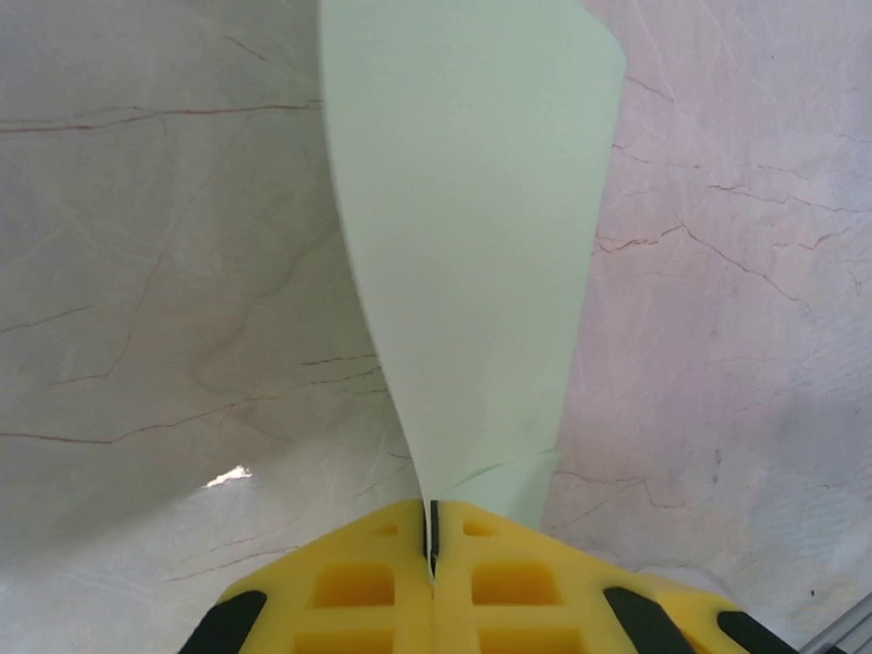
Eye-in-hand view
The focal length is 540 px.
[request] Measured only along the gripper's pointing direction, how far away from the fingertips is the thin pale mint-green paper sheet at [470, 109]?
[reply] That'd be 5.7 cm.
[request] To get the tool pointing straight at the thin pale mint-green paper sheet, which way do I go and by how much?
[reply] The move is 0.9 cm right and 6.4 cm up.
